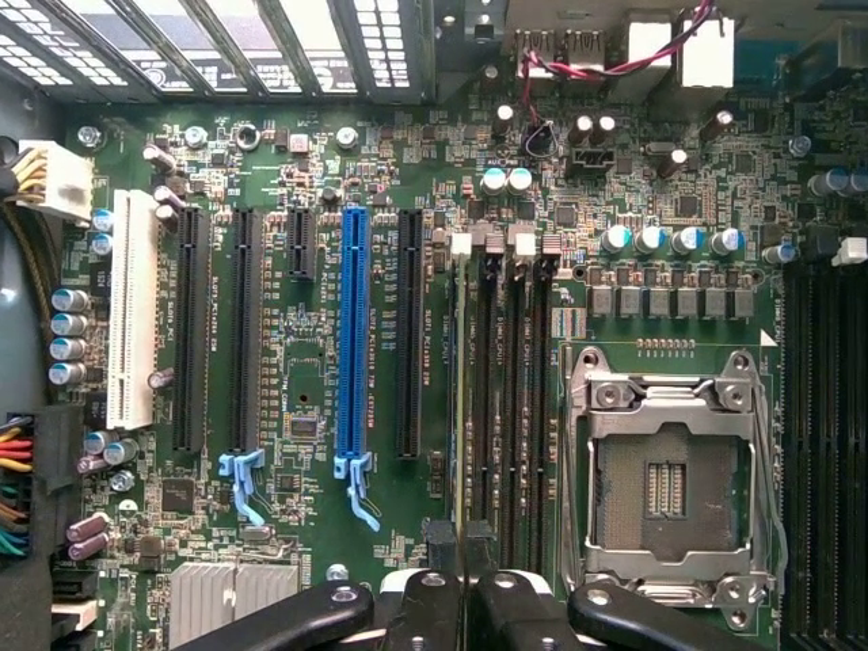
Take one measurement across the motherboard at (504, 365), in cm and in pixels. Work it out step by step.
Actual span ≈ 27.2 cm
Edge pixels: (53, 369), (783, 364)
Apparent span = √((783 − 53)² + (369 − 364)²) = 730 px
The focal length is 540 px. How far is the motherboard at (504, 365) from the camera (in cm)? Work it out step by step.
Depth = focal length × actual span ÷ apparent span = 540 × 27.2 ÷ 730 = 20.1 cm
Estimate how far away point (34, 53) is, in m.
0.173
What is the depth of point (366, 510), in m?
0.188
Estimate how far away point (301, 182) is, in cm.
20.4
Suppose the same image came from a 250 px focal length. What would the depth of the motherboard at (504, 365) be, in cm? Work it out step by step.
Depth = focal length × actual span ÷ apparent span = 250 × 27.2 ÷ 730 = 9.3 cm
